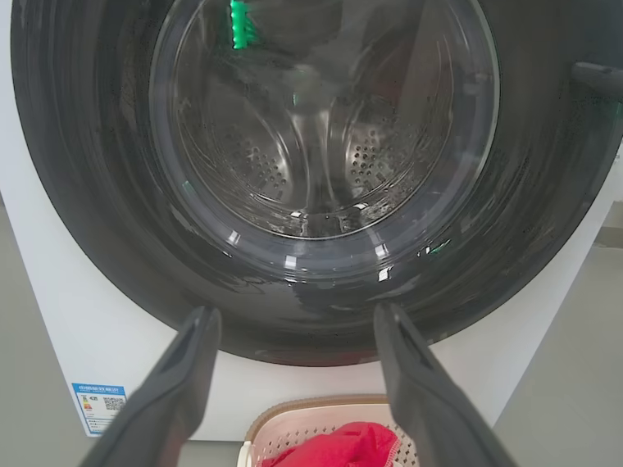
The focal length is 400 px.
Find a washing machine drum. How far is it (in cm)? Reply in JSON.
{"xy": [323, 142], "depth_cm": 38.4}
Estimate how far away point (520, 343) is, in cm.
47.5
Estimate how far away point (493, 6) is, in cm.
27.8
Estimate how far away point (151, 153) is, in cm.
35.1
